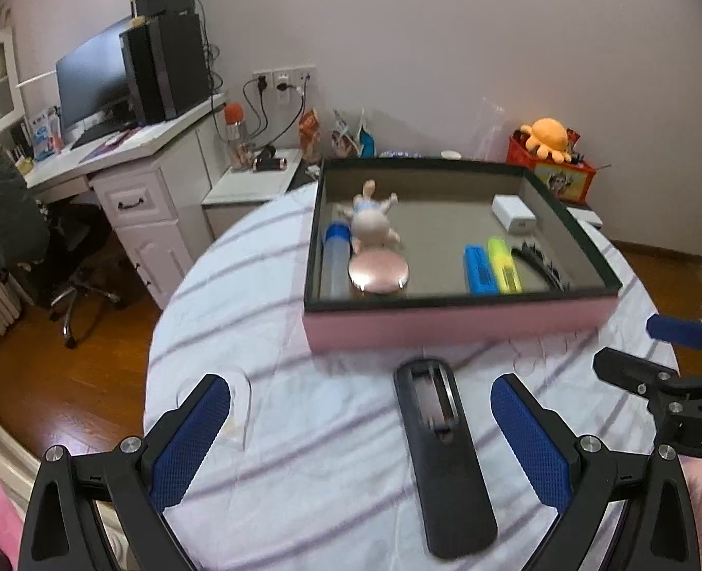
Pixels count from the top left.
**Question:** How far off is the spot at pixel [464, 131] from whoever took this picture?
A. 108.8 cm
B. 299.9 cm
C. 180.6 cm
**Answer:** A

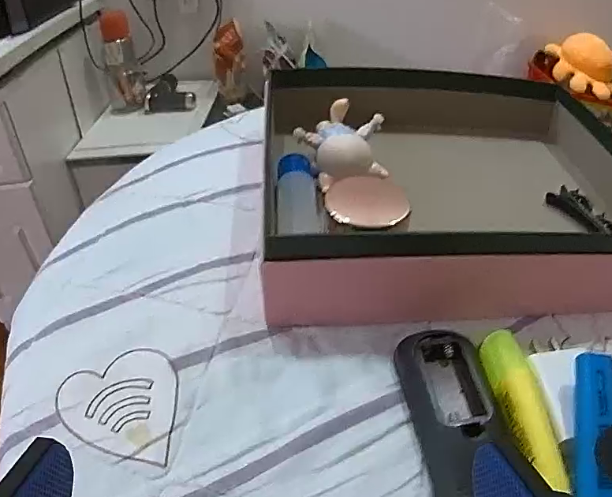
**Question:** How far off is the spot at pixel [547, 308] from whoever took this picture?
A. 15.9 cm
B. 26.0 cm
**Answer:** B

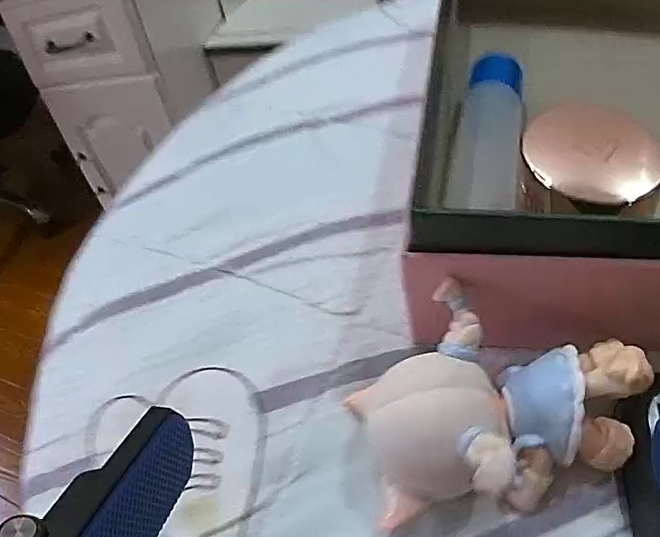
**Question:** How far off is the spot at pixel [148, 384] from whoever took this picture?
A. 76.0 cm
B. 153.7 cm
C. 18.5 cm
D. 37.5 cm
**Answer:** C

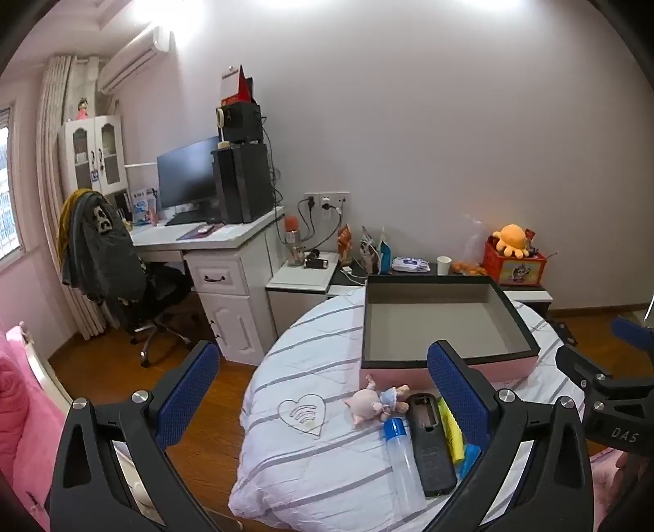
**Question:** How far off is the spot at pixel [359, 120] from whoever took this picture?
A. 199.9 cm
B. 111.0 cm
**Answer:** B

